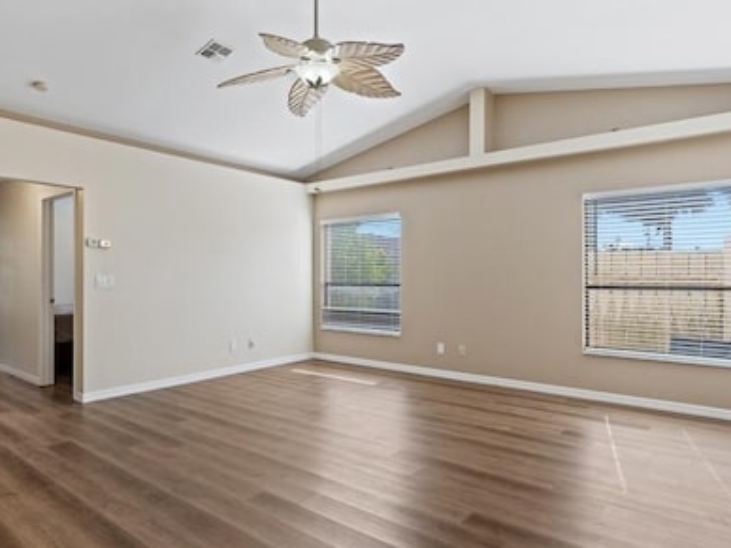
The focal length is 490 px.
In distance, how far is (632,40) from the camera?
4361 millimetres

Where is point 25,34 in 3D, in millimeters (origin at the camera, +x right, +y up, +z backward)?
(-2485, 1744, -3230)

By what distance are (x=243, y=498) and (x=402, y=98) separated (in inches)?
181

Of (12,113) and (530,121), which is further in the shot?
(530,121)

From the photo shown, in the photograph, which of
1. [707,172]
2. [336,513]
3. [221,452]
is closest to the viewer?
[336,513]

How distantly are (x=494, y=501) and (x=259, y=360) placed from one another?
4287 millimetres

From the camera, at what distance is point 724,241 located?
4.83 metres

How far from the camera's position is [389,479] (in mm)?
3053

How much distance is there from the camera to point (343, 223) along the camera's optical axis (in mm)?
7246

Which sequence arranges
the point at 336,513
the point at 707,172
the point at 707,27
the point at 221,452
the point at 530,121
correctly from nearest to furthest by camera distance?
the point at 336,513 < the point at 221,452 < the point at 707,27 < the point at 707,172 < the point at 530,121

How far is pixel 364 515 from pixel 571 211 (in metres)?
4.04

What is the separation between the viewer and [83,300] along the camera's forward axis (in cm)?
453

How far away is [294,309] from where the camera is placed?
7148 millimetres

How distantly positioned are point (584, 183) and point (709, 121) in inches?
41.9

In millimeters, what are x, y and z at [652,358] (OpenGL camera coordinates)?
(2655, -811, -5052)

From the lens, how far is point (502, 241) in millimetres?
5826

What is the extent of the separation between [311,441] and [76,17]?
3526 mm

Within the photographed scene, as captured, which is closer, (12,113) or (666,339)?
(12,113)

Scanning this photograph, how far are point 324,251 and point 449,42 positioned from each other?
12.1 feet

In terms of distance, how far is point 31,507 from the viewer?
7.89 feet

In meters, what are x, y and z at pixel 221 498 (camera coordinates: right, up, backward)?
(-0.84, -1.29, -2.67)

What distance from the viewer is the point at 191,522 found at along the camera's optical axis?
2.38m

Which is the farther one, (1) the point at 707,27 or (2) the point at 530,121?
(2) the point at 530,121
